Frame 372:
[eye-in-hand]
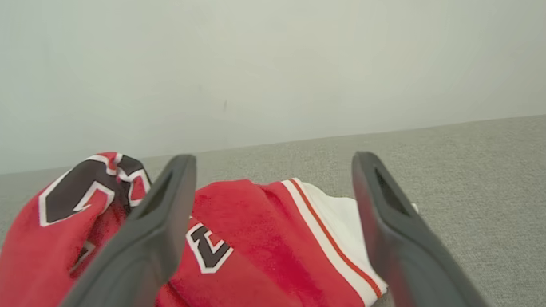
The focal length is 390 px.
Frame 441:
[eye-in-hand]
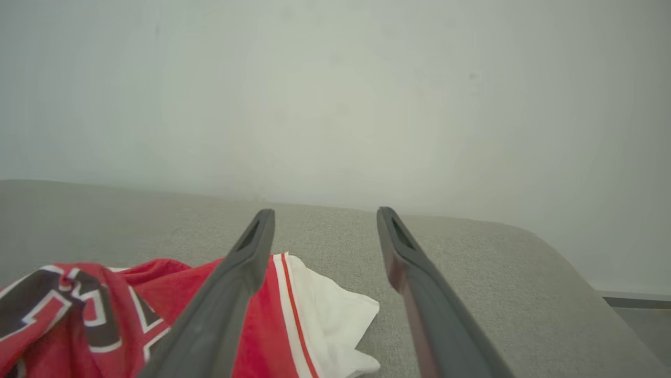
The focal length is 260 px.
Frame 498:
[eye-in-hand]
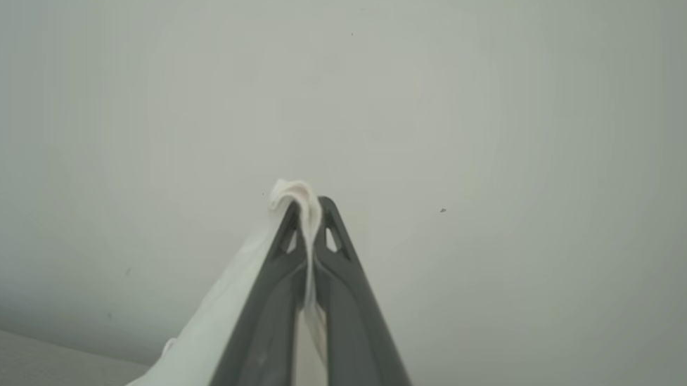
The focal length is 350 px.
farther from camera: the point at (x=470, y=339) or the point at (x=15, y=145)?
The point at (x=470, y=339)
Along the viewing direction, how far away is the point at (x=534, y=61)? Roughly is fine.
About 40 centimetres
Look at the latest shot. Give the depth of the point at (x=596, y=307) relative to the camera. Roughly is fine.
About 55 centimetres
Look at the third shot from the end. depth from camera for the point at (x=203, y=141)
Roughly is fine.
About 68 centimetres
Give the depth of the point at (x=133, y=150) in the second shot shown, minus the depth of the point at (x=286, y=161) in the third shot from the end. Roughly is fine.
16 centimetres
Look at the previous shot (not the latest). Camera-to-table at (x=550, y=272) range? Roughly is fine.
About 33 centimetres
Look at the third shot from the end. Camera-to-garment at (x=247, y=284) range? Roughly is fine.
About 21 centimetres
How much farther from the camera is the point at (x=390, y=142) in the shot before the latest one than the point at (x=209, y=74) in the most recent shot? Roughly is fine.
16 centimetres
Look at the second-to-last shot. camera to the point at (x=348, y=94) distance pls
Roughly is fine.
About 50 centimetres
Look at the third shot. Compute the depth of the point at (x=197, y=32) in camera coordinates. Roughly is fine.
About 35 centimetres
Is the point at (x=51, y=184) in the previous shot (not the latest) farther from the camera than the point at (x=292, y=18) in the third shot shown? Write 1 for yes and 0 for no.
1
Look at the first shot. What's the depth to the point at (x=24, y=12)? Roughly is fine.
About 61 centimetres
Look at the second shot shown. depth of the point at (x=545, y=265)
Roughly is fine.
About 35 centimetres
